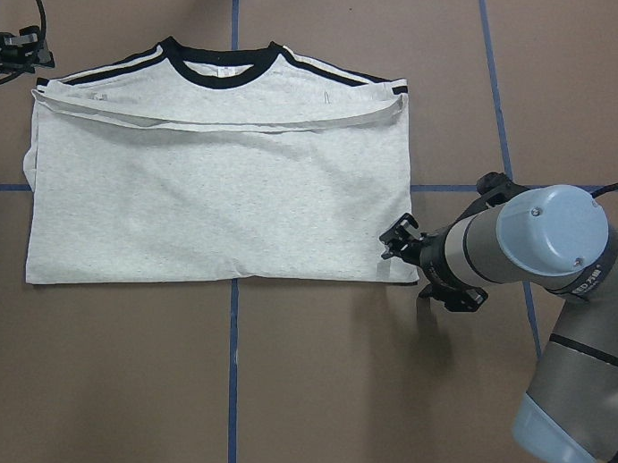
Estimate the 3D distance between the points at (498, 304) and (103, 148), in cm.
59.4
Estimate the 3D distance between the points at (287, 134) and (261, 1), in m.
0.27
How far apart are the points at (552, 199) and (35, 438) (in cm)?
63.4
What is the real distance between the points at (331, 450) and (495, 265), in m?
0.32
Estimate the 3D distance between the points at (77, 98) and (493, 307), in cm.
65.3
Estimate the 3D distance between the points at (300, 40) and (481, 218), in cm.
51.7
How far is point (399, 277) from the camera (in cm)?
85.2
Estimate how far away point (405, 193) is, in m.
0.87
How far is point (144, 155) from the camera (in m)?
0.91
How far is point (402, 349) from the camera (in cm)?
81.9
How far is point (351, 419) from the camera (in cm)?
78.6
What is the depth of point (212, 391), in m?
0.80
